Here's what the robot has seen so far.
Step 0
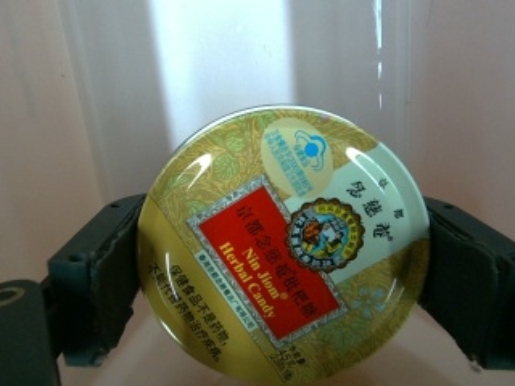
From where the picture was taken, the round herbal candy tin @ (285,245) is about 0.068m away.
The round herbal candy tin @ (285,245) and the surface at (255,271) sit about 0.008m from each other.
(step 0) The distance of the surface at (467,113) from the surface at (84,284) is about 0.170m.
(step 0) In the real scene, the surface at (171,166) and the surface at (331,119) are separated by 0.032m, point to point.
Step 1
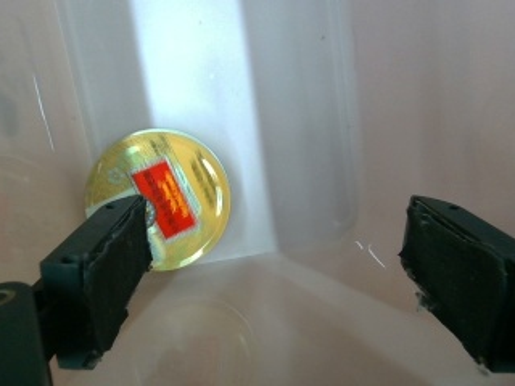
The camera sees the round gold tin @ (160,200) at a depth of 0.170m.
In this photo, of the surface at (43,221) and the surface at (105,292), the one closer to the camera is the surface at (105,292).
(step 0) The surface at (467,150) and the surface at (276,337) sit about 0.143m from each other.
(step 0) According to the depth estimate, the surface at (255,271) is 0.069m from the camera.
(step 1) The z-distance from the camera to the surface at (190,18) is 0.181m.
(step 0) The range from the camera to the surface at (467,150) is 0.167m.
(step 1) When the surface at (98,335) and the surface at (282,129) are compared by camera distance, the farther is the surface at (282,129).
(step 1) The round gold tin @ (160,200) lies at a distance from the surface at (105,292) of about 0.105m.
